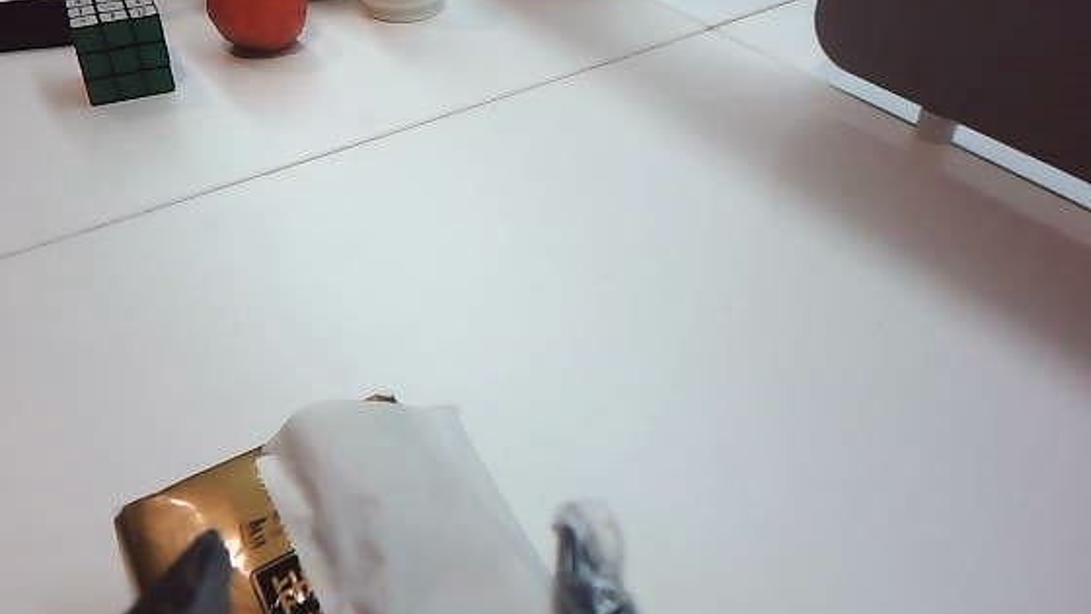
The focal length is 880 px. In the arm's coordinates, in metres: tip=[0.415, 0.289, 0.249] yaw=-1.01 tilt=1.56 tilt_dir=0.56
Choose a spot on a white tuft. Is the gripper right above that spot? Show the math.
White tuft: pixel (400, 521)
Where the gripper would land: below the image
Offset right in the image ≈ -0.014 m
Offset up in the image ≈ 0.109 m
Image right, in the arm's axes = (cos(yaw), sin(yaw)) = (cos(-1.01), sin(-1.01)) = (0.532, -0.847)
Image up, in the arm's axes = (-sin(yaw), cos(yaw)) = (0.847, 0.532)
Move = offset right × image right + offset up × image up = -0.014 × (0.532, -0.847) + 0.109 × (0.847, 0.532) = (0.085, 0.070) m
Goal = tip + move = (0.415, 0.289) + (0.085, 0.070) = (0.500, 0.359) m
Length of the move = √(0.085² + 0.070²) = 0.110 m
Lined up (within 0.02 m)? 0.110 ≥ 0.02, so no
